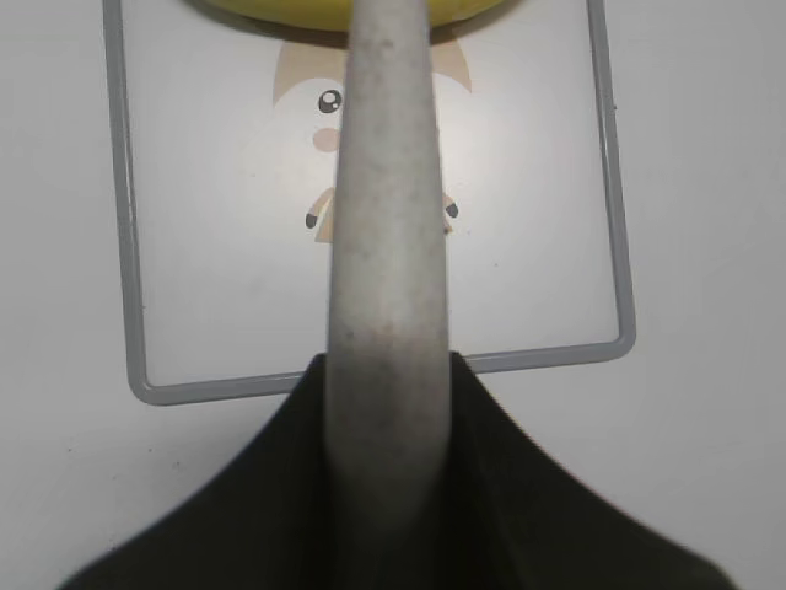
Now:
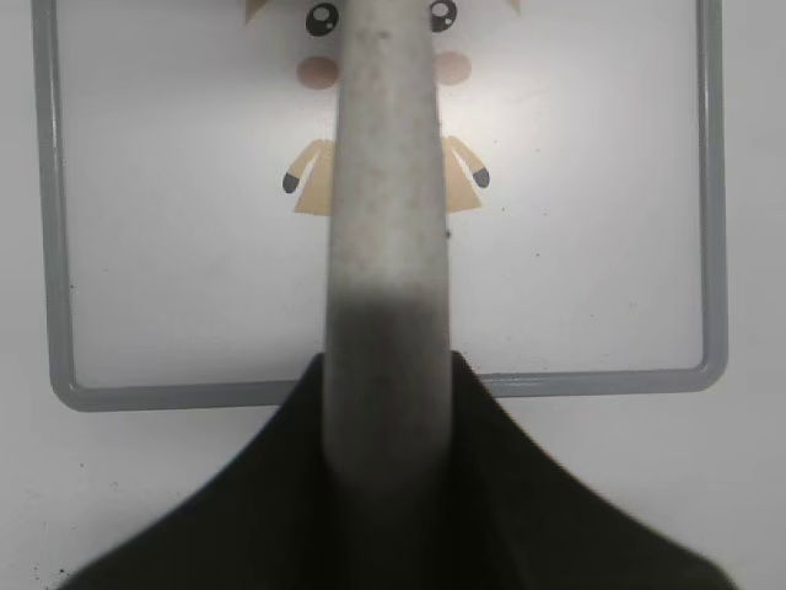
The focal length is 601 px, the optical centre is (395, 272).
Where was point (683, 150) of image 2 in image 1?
[593, 185]
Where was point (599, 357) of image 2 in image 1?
[546, 337]
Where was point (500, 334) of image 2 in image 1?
[472, 325]
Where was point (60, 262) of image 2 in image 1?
[134, 289]
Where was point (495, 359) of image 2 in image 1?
[470, 344]
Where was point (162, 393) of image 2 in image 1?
[217, 386]
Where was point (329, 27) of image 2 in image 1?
[335, 107]
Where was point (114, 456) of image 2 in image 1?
[178, 440]
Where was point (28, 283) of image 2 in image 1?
[106, 307]
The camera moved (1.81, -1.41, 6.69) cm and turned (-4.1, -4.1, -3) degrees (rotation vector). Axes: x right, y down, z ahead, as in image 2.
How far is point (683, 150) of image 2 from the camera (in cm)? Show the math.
Match in image 1: (593, 185)
Lens distortion: small
Without the rotation = (593, 185) rotated by (4.1, 4.1, 3) degrees = (650, 150)
Disparity in x = 650 - 683 = -33 px
Pixels from centre = 650 - 395 = 255 px
Depth = (focal length × move right - pixels from centre × move ahead) / disparity = (601 × 1.81 - 255 × 6.69) / (-33) = (1087.81 - 1705.95) / (-33) = -618.14 / (-33) = 18.7 cm
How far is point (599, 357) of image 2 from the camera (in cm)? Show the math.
Match in image 1: (546, 337)
Lens distortion: small
Without the rotation = (546, 337) rotated by (4.1, 4.1, 3) degrees = (589, 304)
Disparity in y = 304 - 357 = -53 px
Pixels from centre = 304 - 272 = 32 px
Depth = (focal length × move down - pixels from centre × move ahead) / disparity = (601 × (-1.41) - 32 × 6.69) / (-53) = (-847.41 - 214.08) / (-53) = -1061.49 / (-53) = 20.0 cm
